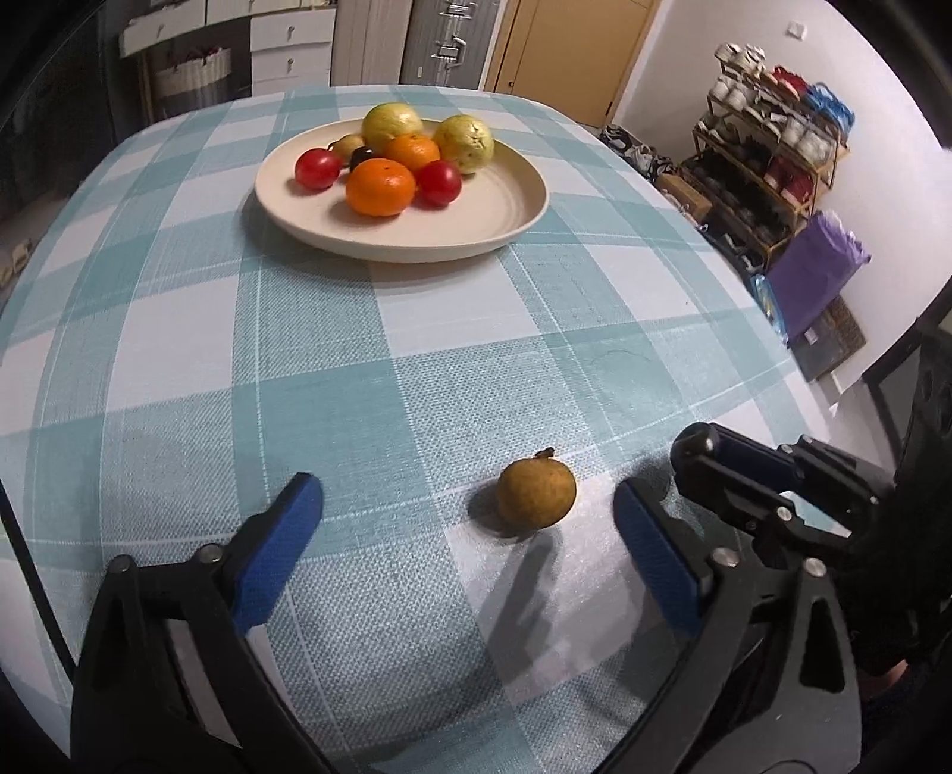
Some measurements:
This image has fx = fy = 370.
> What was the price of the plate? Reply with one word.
Unknown
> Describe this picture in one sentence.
A gripper reaches toward a small round brown fruit on a checked tablecloth, with a plate of assorted fruit behind it and a shoe rack in the background.
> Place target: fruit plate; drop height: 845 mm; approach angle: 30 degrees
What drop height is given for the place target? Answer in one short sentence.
The drop height given is 845 mm.
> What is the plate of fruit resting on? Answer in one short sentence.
It is resting on a table covered with a teal and white checked cloth.
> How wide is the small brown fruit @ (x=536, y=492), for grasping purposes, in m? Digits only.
0.03
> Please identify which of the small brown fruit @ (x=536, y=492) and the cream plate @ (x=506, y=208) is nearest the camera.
small brown fruit
